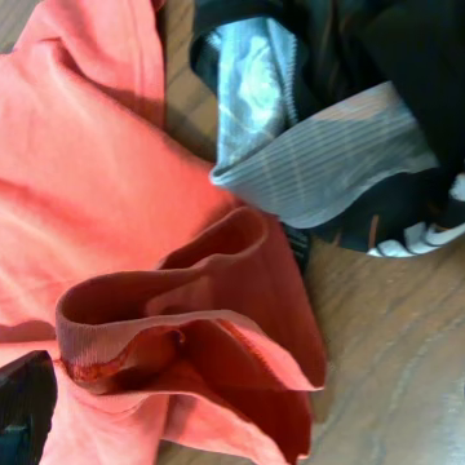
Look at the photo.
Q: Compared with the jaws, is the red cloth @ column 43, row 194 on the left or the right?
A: Hmm, left.
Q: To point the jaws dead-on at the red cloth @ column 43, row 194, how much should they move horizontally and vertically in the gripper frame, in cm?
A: Move the gripper 14.8 cm to the left and 2.4 cm down.
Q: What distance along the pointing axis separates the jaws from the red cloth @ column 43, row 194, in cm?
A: About 19.6 cm along the axis.
